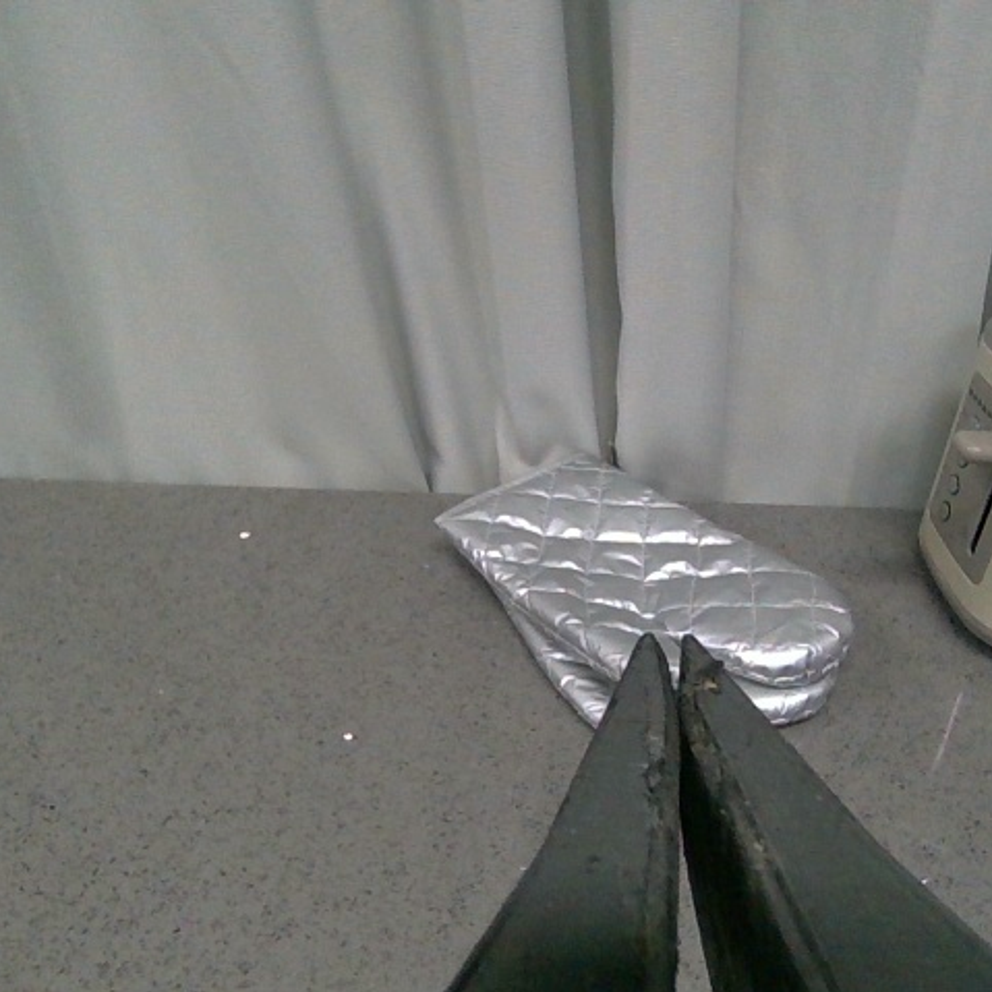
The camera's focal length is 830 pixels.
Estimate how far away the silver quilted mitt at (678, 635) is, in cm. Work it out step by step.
Real size ≈ 28.1 cm
Endpoints: (446, 512), (817, 709)
Apparent size = √((817 - 446)² + (709 - 512)²) = 420 px
Distance = focal length · real size / apparent size = 830 · 28.1 / 420 = 55.5 cm
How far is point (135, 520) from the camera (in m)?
0.634
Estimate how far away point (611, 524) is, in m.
0.587
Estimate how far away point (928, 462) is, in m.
0.655
